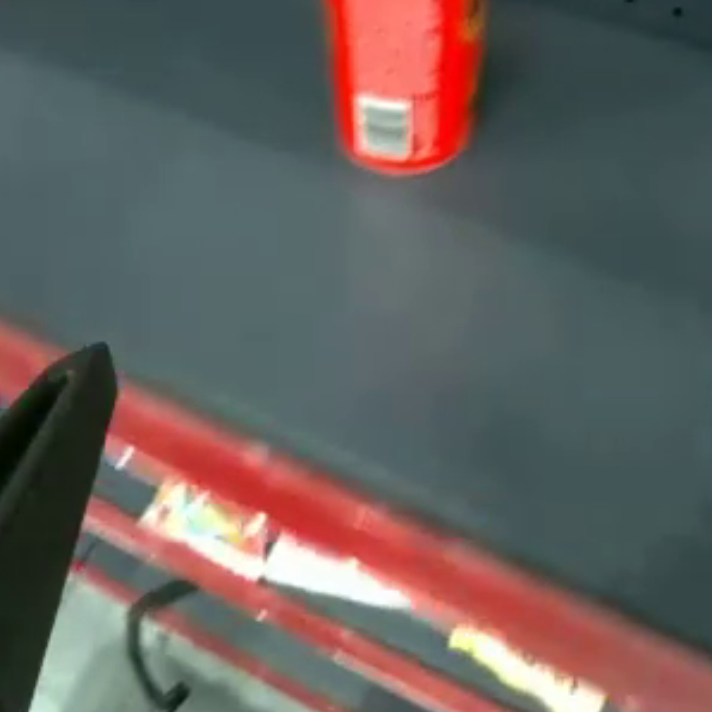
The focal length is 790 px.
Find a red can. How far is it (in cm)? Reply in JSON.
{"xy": [407, 60], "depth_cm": 31.1}
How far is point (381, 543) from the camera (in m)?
0.311
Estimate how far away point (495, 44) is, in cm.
41.1
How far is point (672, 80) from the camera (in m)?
0.394
